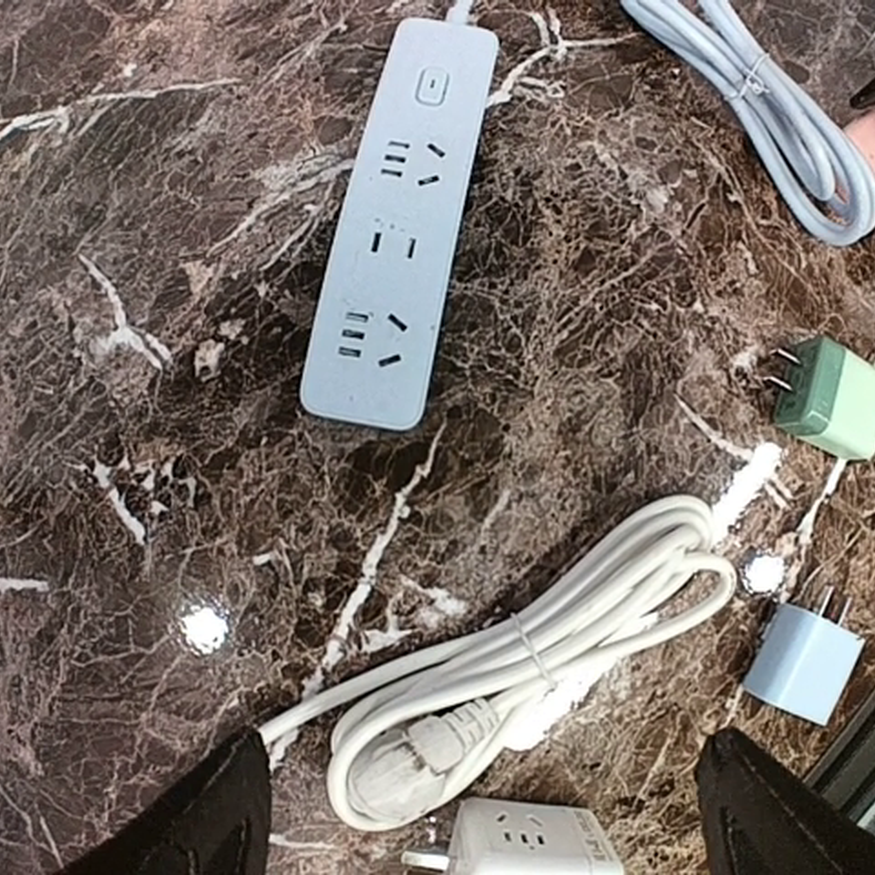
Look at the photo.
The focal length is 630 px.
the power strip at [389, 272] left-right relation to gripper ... left
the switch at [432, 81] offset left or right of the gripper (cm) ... left: 2.1
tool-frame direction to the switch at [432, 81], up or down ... up
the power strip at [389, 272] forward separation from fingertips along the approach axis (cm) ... 15.8
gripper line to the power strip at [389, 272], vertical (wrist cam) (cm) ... up: 5.4
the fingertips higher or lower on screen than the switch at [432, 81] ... lower
